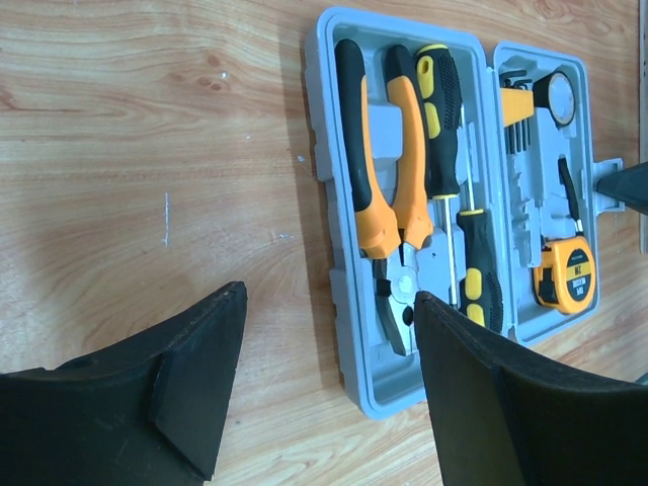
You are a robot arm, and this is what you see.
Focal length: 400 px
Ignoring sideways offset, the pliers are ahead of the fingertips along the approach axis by 5.1 cm.
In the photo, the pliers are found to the right of the gripper.
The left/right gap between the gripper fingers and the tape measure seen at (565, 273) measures 17.1 cm right.
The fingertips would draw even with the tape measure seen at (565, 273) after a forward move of 9.2 cm.
